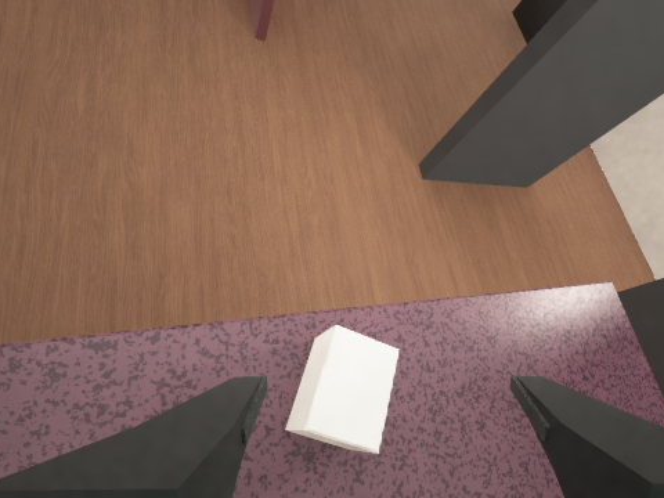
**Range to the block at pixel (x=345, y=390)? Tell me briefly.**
Measured from the camera, the block at pixel (x=345, y=390) is 16.8 centimeters away.

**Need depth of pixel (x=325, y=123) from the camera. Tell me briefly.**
The camera sees pixel (x=325, y=123) at a depth of 137.0 centimeters.

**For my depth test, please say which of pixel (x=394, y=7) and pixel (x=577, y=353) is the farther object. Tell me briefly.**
Of pixel (x=394, y=7) and pixel (x=577, y=353), the one sitting further away is pixel (x=394, y=7).

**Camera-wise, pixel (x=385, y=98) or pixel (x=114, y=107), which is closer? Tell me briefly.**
Weighing pixel (x=385, y=98) against pixel (x=114, y=107) for camera distance, the nearer is pixel (x=114, y=107).

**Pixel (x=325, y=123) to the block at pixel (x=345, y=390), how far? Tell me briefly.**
The straight-line distance between pixel (x=325, y=123) and the block at pixel (x=345, y=390) is 131.1 centimeters.

